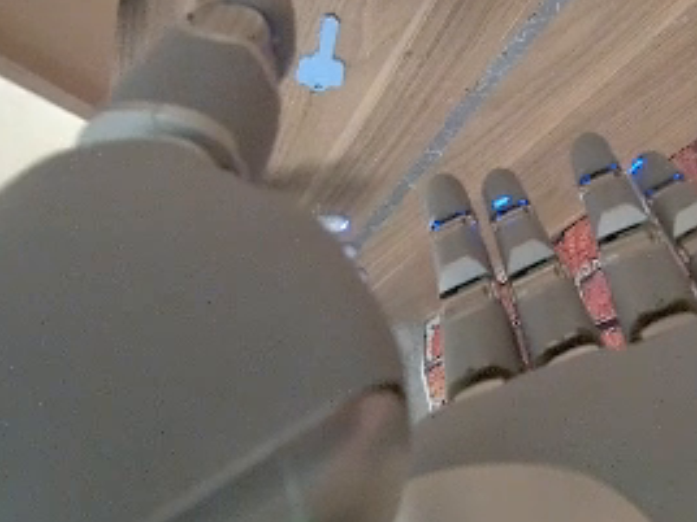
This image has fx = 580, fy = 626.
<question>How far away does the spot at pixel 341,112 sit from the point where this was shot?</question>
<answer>459 mm</answer>
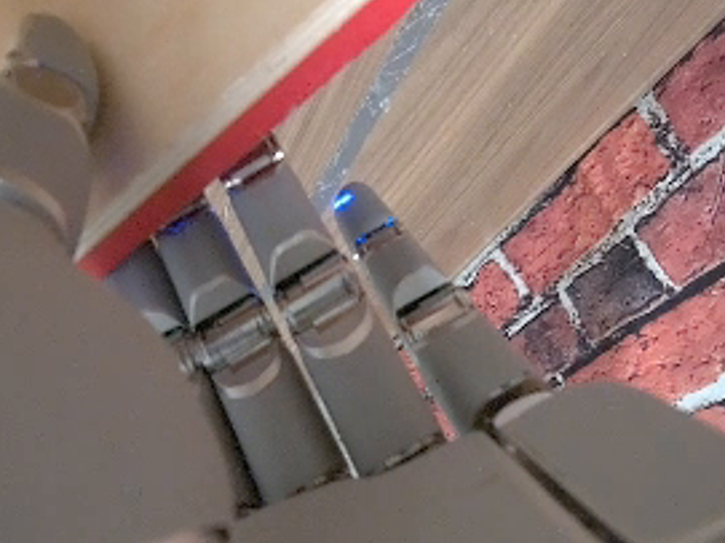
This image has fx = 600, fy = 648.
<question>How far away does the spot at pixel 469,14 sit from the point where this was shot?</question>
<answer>312 mm</answer>
